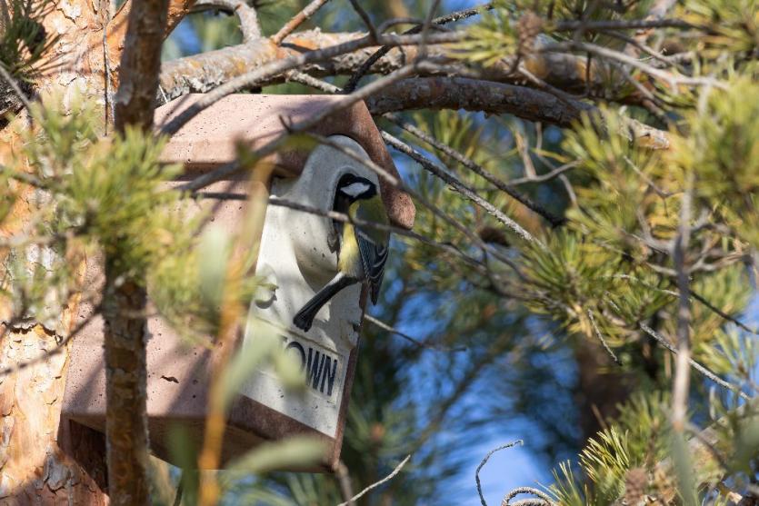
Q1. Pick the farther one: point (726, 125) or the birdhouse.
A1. The birdhouse, it's more distant.

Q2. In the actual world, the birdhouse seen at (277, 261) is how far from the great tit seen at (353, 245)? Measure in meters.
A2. They're about 0.07 m apart.

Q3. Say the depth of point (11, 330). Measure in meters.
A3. It's about 1.39 m away.

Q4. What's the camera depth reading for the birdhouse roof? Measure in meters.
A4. Its depth is about 1.40 m.

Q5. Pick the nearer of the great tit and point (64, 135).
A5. It's point (64, 135).

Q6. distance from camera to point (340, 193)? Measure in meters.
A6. Its depth is about 1.45 m.

